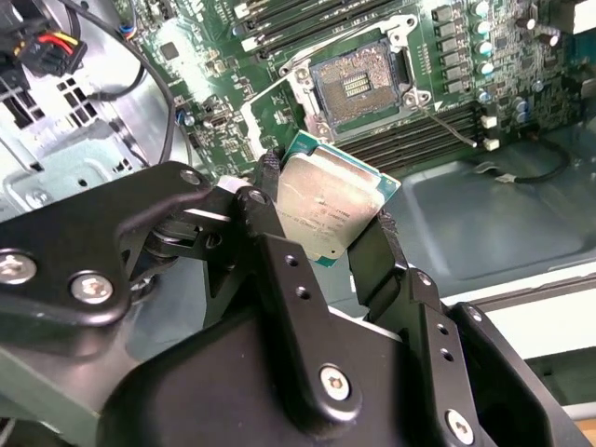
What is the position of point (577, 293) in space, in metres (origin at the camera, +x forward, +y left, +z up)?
(0.196, -0.151, -0.039)

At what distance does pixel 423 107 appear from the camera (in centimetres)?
28.8

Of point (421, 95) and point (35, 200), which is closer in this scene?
point (35, 200)

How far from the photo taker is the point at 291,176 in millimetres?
145

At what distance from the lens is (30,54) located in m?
0.192

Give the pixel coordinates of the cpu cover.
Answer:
(252, 130)

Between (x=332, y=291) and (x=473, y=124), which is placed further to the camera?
(x=473, y=124)

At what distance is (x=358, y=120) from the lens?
0.296 m

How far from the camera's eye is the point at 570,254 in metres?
0.209

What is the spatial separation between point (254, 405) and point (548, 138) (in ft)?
1.064

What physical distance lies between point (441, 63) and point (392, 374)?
9.98 inches

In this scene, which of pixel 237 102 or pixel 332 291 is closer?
pixel 332 291

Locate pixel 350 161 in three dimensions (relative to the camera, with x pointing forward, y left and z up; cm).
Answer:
(14.6, -2.1, 2.3)

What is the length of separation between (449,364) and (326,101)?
9.32 inches

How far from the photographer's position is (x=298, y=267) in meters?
0.089

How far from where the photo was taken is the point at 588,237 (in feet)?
0.698

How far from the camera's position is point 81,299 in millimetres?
60

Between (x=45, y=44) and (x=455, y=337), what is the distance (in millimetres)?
238
